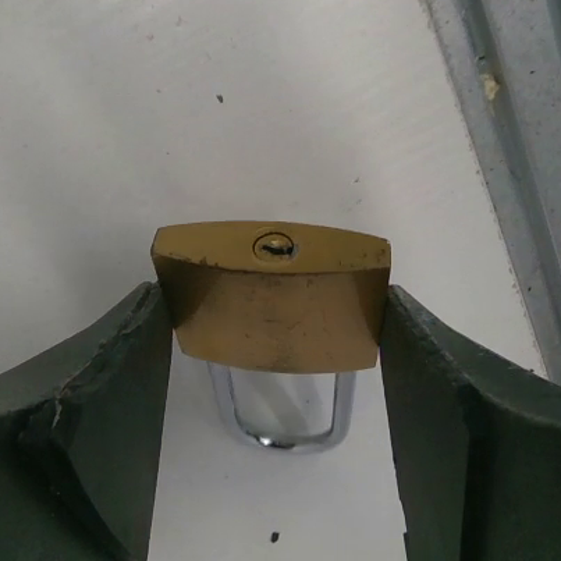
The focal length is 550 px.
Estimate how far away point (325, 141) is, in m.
0.177
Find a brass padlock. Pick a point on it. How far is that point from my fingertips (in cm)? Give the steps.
Where the fingertips would meet: at (279, 298), depth ≈ 14.9 cm
Brass padlock: at (280, 297), depth ≈ 12.2 cm
Forward = object depth - fingertip depth = 12.2 - 14.9 = -2.7 cm
Right of the fingertips ≈ 0.0 cm
Down from the fingertips ≈ -0.4 cm
Distance = √(forward² + right² + down²) = √((-2.7)² + 0.0² + (-0.4)²) = 2.7 cm
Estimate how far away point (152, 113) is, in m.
0.164
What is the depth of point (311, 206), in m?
0.184
